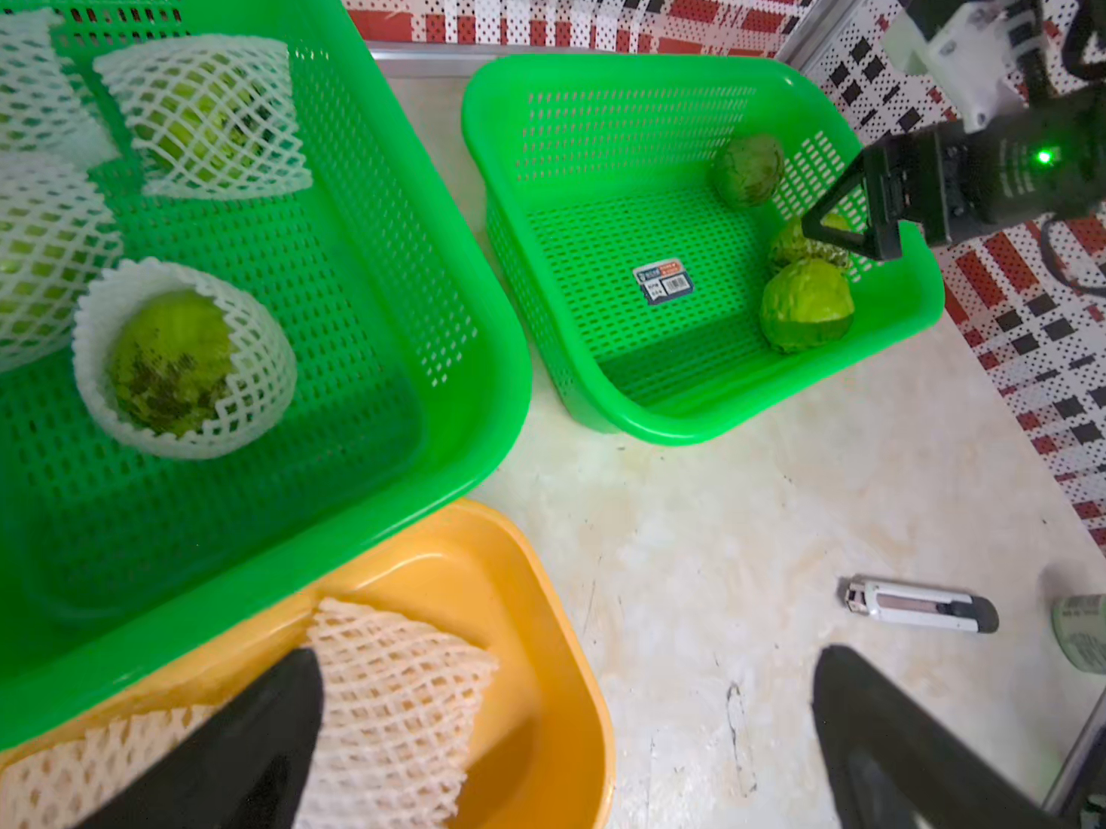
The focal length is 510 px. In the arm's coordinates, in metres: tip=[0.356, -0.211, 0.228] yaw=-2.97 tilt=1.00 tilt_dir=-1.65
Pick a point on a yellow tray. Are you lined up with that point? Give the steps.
Yellow tray: at (578, 726)
Where the gripper would land, going straight down: (429, 678)
Offset right in the image ≈ 0.073 m
Offset up in the image ≈ -0.020 m
Image right, in the arm's axes = (cos(yaw), sin(yaw)) = (cos(-2.97), sin(-2.97)) = (-0.985, -0.171)
Image up, in the arm's axes = (-sin(yaw), cos(yaw)) = (0.171, -0.985)
Move = offset right × image right + offset up × image up = 0.073 × (-0.985, -0.171) + (-0.020) × (0.171, -0.985) = (-0.075, 0.007) m
Target = tip + move = (0.356, -0.211) + (-0.075, 0.007) = (0.281, -0.204) m
Length of the move = √((-0.075)² + 0.007²) = 0.075 m
Lined up (within 0.02 m)? 0.075 ≥ 0.02, so no
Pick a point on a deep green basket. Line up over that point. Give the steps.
Deep green basket: at (462, 271)
Where the gripper would land, going straight down: (429, 678)
Offset right in the image ≈ -0.015 m (as if seen from straight overhead; perspective puts the point's pixel right of the landing spot)
Offset up in the image ≈ 0.174 m
Image right, in the arm's axes = (cos(yaw), sin(yaw)) = (cos(-2.97), sin(-2.97)) = (-0.985, -0.171)
Image up, in the arm's axes = (-sin(yaw), cos(yaw)) = (0.171, -0.985)
Move = offset right × image right + offset up × image up = -0.015 × (-0.985, -0.171) + 0.174 × (0.171, -0.985) = (0.045, -0.169) m
Target = tip + move = (0.356, -0.211) + (0.045, -0.169) = (0.401, -0.380) m
Length of the move = √(0.045² + (-0.169)²) = 0.175 m
Already lined up (within 0.02 m)? 0.175 ≥ 0.02, so no
